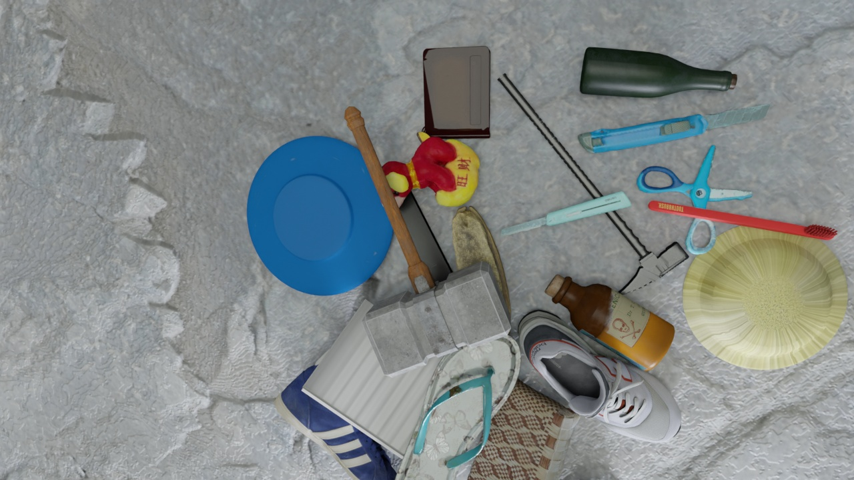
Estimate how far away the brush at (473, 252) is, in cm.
80.4
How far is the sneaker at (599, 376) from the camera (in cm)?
74.9
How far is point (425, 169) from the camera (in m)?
0.760
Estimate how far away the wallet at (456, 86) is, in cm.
79.8
